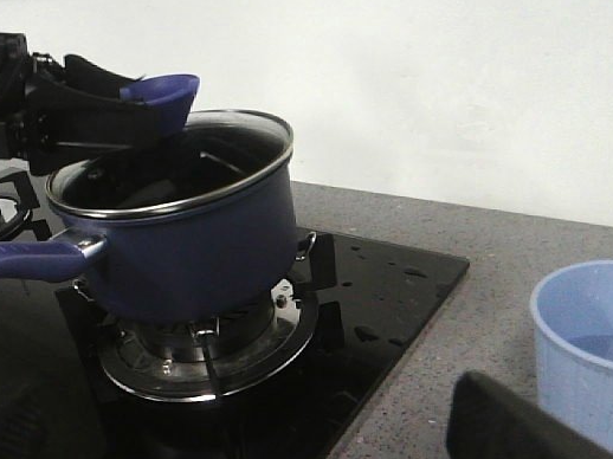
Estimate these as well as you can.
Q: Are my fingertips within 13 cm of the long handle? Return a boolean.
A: false
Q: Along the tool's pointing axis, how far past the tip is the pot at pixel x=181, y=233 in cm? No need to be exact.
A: 21
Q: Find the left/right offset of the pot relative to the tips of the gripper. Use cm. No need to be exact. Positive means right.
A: -4
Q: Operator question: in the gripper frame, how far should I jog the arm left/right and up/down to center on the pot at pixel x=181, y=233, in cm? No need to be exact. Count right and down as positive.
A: -4, 3
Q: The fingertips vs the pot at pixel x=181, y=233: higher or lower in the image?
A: lower
